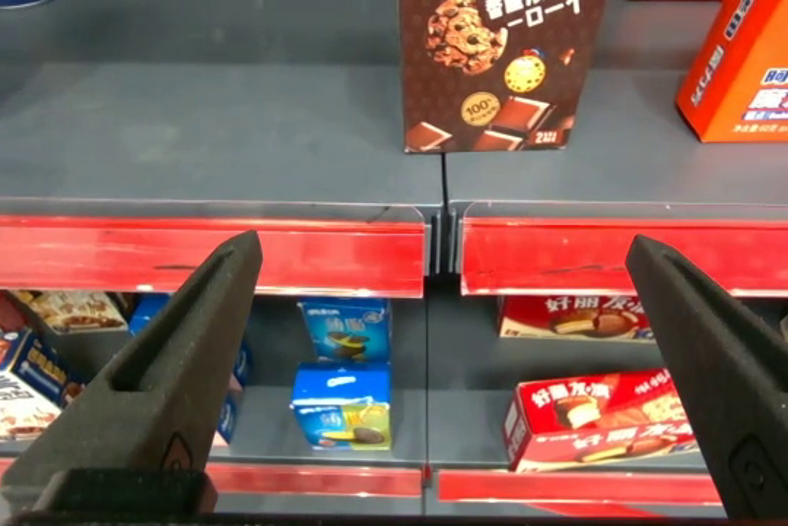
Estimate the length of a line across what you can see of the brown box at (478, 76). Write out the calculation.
Real span ≈ 8.7 cm
Opposite edges: (403, 76), (584, 76)
Span in the image = 584 − 403 = 181 px
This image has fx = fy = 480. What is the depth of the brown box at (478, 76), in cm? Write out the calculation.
Distance = focal length × real span / span in the image = 480 × 8.7 / 181 = 23.1 cm
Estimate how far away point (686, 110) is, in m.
0.27
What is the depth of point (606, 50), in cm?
33.3
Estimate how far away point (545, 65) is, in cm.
22.4
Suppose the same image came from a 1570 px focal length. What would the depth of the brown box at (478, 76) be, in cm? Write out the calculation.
Distance = focal length × real span / span in the image = 1570 × 8.7 / 181 = 75.5 cm
